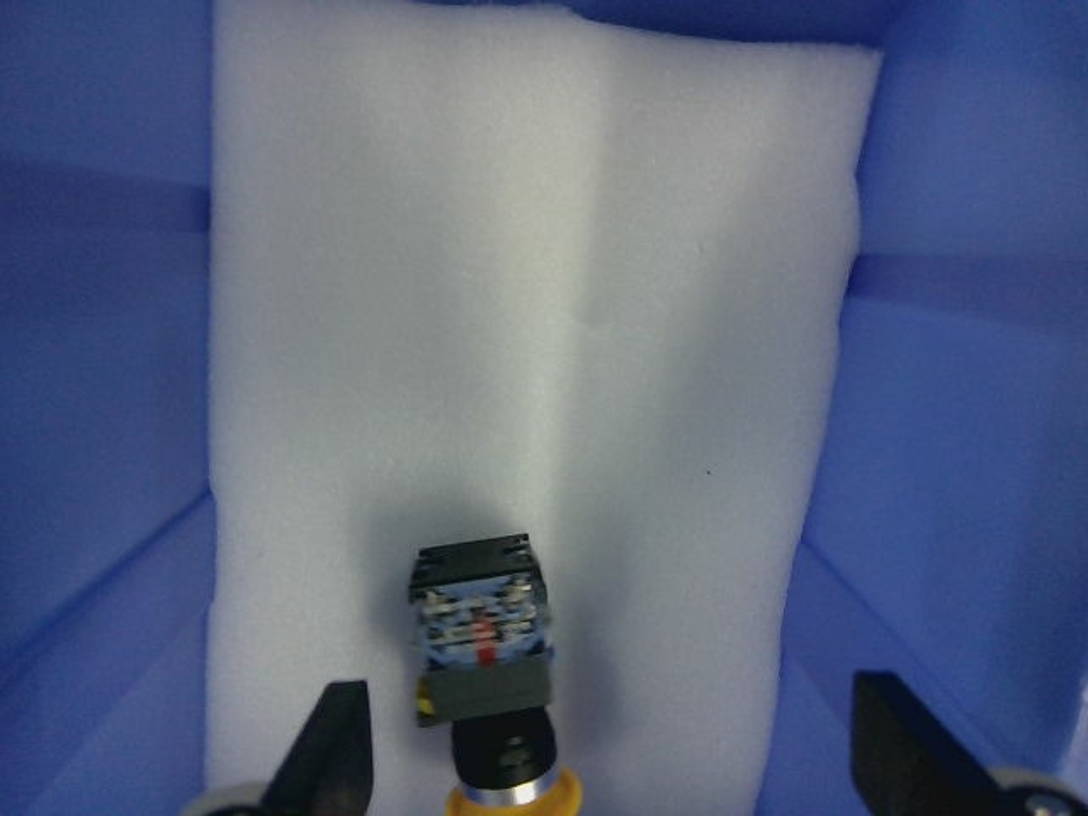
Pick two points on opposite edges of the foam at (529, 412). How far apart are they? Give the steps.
Physical size ≈ 18.7 cm
Edges: (214, 402), (824, 423)
Apparent size = sqrt((824 - 214)^2 + (423 - 402)^2) = 610 px
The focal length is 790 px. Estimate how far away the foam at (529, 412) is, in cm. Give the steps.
Depth = focal length * physical size / apparent size = 790 * 18.7 / 610 = 24.2 cm
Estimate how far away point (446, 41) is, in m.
0.220
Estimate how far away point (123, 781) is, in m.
0.203
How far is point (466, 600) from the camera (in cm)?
22.2
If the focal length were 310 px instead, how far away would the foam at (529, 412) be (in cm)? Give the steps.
Depth = focal length * physical size / apparent size = 310 * 18.7 / 610 = 9.5 cm
